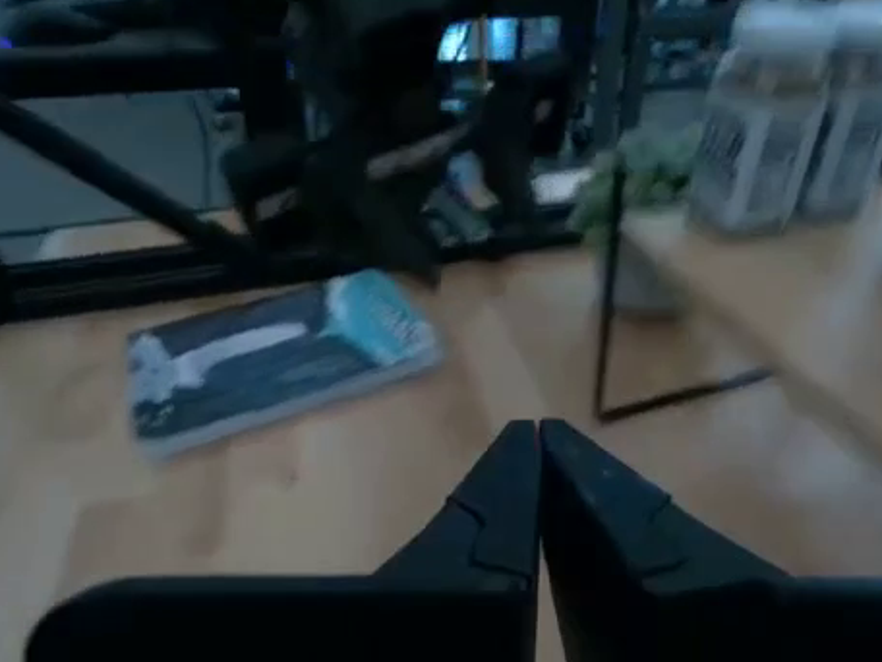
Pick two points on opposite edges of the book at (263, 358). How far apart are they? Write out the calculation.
Physical size ≈ 21.7 cm
Endpoints: (131, 401), (415, 309)
Size in the image = sqrt((415 - 131)^2 + (401 - 309)^2) = 299 px
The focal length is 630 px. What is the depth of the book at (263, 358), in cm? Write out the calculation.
Depth = focal length * physical size / size in the image = 630 * 21.7 / 299 = 45.7 cm
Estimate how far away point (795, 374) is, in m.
0.244
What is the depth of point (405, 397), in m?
0.454
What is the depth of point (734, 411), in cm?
44.0
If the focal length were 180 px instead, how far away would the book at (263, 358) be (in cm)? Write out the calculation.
Depth = focal length * physical size / size in the image = 180 * 21.7 / 299 = 13.1 cm
